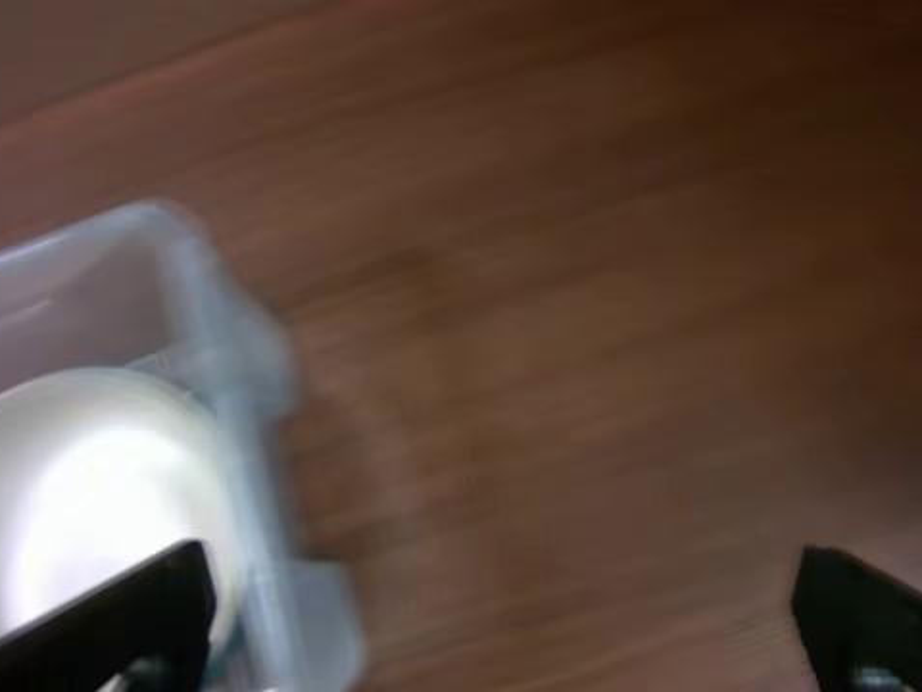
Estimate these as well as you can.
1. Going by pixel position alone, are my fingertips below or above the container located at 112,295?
Below.
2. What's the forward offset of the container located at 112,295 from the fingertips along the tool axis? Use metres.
0.245
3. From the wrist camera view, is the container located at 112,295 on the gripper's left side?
Yes.
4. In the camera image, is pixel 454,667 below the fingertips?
Yes.
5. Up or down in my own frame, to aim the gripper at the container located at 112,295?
down
